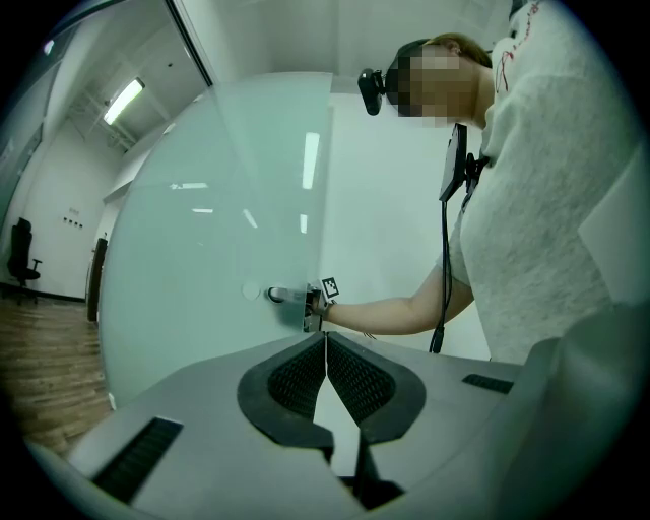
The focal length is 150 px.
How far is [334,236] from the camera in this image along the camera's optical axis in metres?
0.596

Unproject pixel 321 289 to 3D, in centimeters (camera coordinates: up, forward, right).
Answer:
(-7.9, 38.3, -1.0)

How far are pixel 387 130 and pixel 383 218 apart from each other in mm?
631

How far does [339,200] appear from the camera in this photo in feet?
2.052

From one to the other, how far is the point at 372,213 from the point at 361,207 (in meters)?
0.053

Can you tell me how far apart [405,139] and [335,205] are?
62.9 cm

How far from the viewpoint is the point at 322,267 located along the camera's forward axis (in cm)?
57.7

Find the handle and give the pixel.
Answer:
[283, 295]

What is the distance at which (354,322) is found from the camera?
0.352 metres

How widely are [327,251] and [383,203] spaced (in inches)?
12.74

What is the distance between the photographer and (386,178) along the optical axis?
0.645 meters

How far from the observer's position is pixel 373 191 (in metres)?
0.635

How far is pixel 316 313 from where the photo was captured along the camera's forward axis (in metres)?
0.394

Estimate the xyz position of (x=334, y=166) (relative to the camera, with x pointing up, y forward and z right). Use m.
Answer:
(0.441, 0.662, 0.044)

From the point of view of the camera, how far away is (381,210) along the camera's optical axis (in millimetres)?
614
